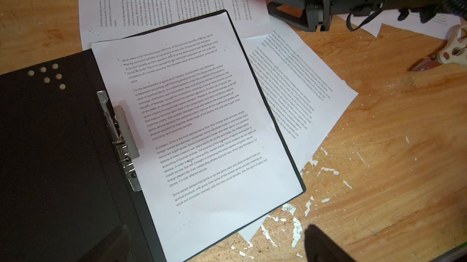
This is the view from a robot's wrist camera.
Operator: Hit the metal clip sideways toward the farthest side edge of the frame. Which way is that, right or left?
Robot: right
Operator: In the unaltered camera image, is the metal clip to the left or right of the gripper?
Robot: left
